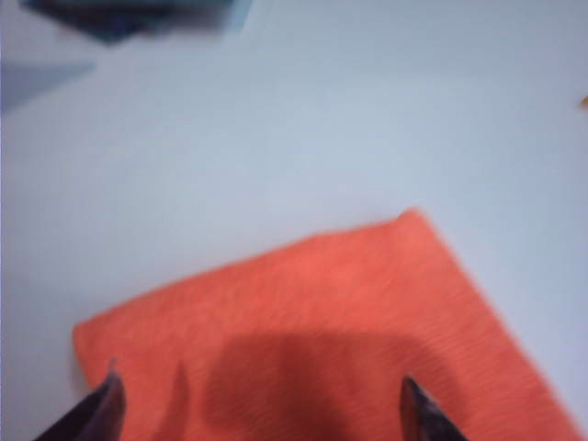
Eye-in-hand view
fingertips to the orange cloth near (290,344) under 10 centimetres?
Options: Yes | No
Yes
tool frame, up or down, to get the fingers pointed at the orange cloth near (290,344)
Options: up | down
down
